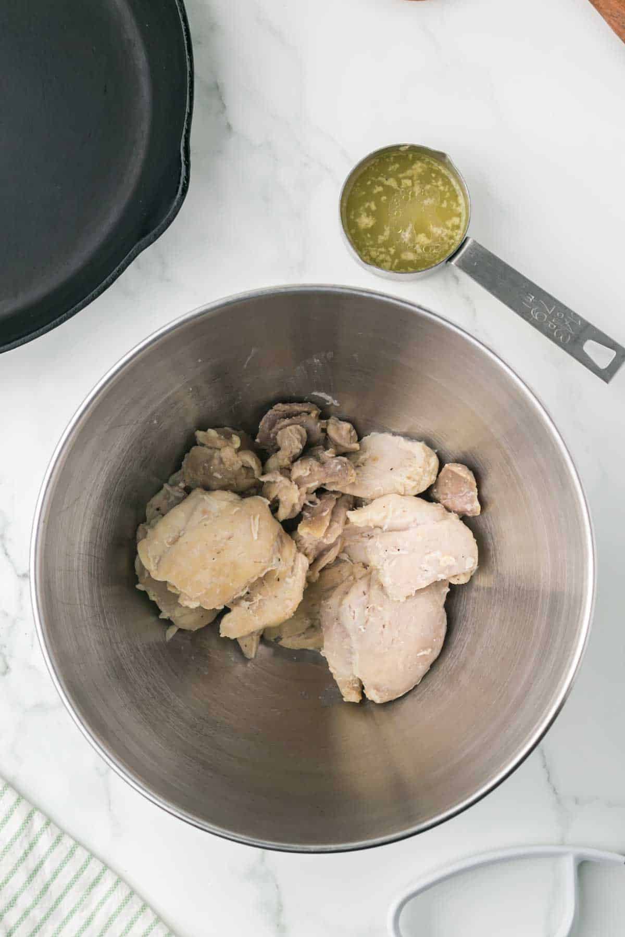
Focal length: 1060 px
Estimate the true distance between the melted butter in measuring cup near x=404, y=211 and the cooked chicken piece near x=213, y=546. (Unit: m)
0.18 metres
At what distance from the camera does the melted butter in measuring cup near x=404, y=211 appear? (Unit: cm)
Its depth is about 50 centimetres.
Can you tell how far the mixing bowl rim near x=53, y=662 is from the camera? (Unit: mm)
I'd estimate 416 millimetres.
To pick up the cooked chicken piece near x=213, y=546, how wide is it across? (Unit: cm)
Roughly 6 centimetres.
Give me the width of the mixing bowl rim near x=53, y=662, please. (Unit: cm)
Close to 22 centimetres.
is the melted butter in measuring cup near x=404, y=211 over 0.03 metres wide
yep
